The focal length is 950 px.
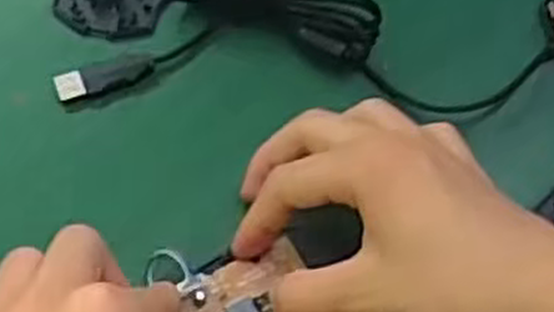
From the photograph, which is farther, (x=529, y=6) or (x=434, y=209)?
(x=529, y=6)

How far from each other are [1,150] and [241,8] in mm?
140

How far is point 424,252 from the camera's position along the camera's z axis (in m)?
0.341

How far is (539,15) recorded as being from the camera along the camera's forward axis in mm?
504

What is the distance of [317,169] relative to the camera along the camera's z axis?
1.239 feet

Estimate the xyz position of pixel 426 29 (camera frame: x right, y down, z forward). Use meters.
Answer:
(0.076, -0.065, 0.492)

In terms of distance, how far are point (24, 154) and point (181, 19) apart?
4.20 inches

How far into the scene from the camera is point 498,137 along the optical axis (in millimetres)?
466

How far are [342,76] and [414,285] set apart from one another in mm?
165

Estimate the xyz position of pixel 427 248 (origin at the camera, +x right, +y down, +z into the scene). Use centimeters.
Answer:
(5.4, 3.3, 34.1)

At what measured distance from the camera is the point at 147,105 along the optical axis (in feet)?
1.520

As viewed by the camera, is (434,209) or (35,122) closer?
(434,209)

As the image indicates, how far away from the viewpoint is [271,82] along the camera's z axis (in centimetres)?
47.8

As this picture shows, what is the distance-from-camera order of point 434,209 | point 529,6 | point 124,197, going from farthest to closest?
point 529,6, point 124,197, point 434,209

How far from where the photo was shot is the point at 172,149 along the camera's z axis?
459 mm

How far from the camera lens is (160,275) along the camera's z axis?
0.413 meters

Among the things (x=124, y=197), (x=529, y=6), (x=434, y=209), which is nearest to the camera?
(x=434, y=209)

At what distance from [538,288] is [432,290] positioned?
37 millimetres

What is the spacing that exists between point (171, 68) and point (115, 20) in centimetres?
3.8

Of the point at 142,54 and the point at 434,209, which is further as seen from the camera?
the point at 142,54

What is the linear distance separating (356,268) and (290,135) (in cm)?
7.9

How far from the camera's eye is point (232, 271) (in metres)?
0.415

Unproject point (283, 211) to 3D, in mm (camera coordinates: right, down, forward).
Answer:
(3, 23, 391)
